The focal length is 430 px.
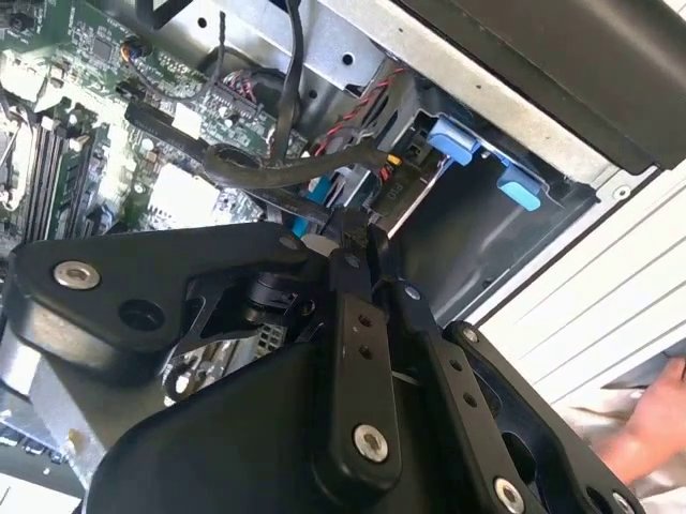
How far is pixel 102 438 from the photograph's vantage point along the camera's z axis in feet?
0.202

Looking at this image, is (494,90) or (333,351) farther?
(494,90)

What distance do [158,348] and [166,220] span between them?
0.972 feet

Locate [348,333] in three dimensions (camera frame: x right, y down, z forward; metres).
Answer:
(0.001, 0.016, 0.087)

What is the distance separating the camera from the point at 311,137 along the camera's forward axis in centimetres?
30.1

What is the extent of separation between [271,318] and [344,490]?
0.191 ft

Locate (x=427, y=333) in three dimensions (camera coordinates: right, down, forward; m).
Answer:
(0.020, 0.019, 0.102)

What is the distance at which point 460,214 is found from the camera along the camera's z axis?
239 millimetres

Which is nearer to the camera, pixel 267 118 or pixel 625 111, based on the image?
pixel 625 111

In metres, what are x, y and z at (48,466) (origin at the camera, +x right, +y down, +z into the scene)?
(-0.236, 0.170, 0.338)

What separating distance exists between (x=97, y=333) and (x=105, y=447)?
1.6cm

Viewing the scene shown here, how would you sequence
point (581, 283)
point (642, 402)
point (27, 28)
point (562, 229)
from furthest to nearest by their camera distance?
point (642, 402) → point (581, 283) → point (27, 28) → point (562, 229)

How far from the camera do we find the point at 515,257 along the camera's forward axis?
0.574 ft

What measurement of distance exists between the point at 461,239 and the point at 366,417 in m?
0.170

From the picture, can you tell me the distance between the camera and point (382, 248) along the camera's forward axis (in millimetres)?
136

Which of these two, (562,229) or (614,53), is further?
(562,229)

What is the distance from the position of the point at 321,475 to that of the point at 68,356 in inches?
1.71

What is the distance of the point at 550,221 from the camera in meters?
0.165

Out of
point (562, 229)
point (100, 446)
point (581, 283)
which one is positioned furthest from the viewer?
point (581, 283)

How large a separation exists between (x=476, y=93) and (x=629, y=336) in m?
0.376

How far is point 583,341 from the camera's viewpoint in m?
0.403

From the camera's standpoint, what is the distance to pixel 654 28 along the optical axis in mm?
115

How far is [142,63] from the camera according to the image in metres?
0.274
